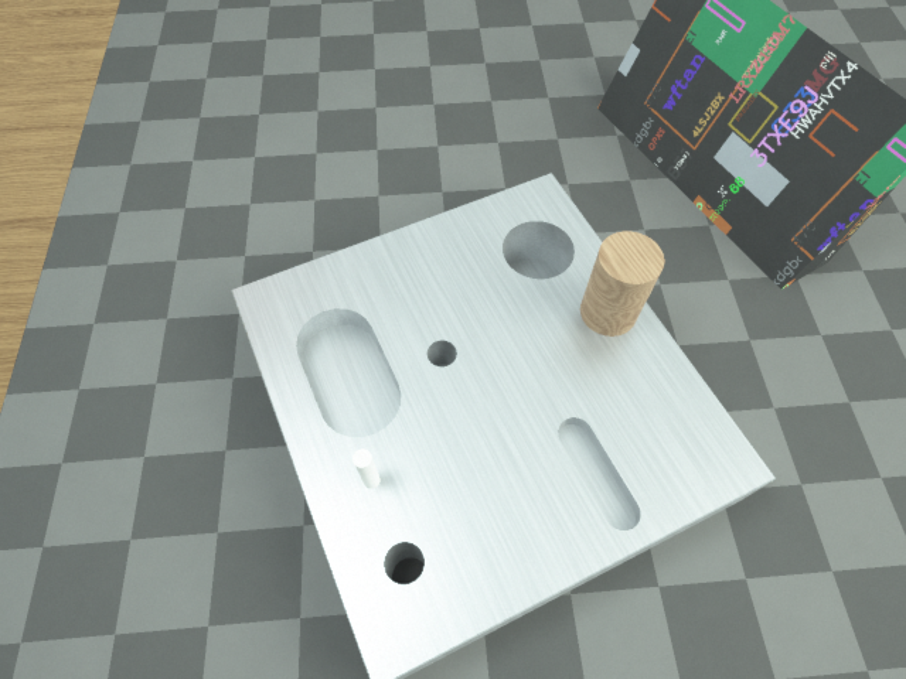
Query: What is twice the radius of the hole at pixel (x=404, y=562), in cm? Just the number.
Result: 1.5
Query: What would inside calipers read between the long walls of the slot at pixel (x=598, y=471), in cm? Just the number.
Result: 1.4
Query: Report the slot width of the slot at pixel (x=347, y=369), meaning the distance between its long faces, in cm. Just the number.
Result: 3.3
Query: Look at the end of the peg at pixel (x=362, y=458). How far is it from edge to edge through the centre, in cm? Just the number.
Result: 0.6
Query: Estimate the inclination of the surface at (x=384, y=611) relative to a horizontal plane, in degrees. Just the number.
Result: 0
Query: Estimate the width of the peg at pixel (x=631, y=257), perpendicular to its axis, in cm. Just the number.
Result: 2.5
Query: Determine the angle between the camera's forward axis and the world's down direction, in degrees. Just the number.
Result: 29
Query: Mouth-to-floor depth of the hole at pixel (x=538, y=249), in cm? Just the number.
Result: 3.0
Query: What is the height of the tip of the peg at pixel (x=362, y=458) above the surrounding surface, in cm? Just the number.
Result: 2.7
